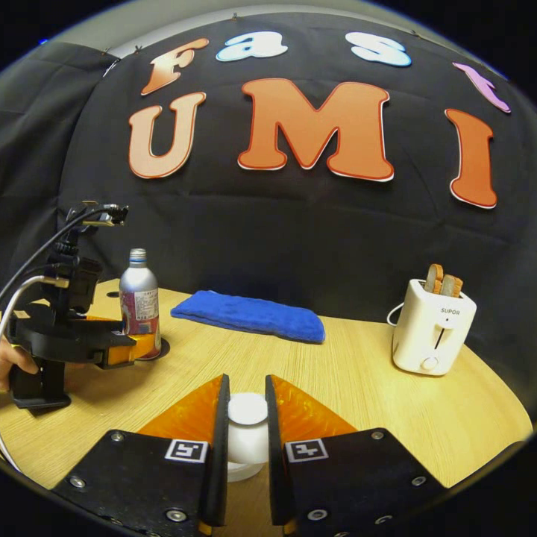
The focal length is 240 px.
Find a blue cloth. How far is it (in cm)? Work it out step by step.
Pixel: (250, 317)
Opposite edges: (180, 303), (324, 328)
Span in pixels = sqrt((324 - 180)**2 + (328 - 303)**2) = 146 px
True span ~ 35.4 cm
Distance from the camera = focal length * true span / span in pixels = 240 * 35.4 / 146 = 58.2 cm
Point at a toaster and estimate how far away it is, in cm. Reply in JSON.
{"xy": [432, 335], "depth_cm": 28.7}
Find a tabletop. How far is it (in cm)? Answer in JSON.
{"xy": [361, 373], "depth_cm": 35.0}
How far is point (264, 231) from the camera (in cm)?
57.6
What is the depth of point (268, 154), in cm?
50.4
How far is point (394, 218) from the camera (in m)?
0.45
